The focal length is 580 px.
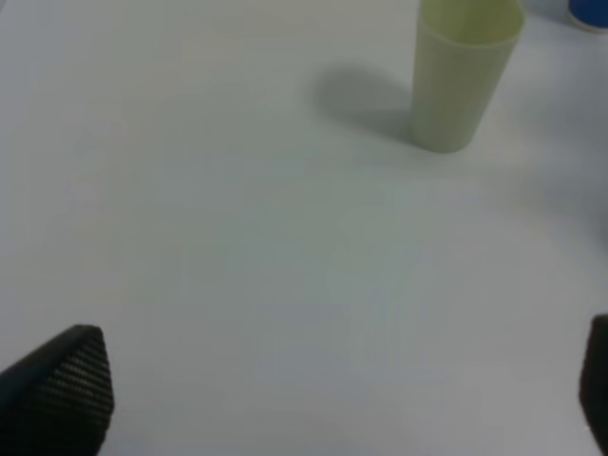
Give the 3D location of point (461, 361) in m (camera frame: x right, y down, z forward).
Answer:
(0.096, 0.083, 0.353)

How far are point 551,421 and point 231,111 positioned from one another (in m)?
0.34

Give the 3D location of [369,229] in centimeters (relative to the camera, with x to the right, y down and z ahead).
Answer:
(4.8, 0.3, 42.0)

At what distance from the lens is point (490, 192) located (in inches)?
17.32

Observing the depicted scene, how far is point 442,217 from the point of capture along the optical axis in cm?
42.6

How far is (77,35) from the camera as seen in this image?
1.890 feet

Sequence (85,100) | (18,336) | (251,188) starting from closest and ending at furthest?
(18,336)
(251,188)
(85,100)

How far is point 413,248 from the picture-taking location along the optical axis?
0.41 m

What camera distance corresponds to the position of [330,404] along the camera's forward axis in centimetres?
33.7

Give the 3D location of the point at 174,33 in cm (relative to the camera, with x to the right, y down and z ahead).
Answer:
(-12.7, -18.9, 57.6)

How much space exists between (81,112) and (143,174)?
0.329 feet

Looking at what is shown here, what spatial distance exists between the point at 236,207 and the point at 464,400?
20.8cm

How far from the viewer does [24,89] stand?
1.731ft

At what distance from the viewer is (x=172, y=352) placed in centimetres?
36.0

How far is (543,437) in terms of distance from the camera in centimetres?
32.4

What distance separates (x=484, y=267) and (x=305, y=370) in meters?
0.14

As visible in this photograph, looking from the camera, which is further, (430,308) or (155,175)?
(155,175)

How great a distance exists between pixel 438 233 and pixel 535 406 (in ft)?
0.43

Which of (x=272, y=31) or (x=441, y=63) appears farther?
(x=272, y=31)

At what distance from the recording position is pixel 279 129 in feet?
1.60

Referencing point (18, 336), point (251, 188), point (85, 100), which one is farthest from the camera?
point (85, 100)

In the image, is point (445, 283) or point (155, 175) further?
point (155, 175)

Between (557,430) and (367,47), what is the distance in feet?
1.23
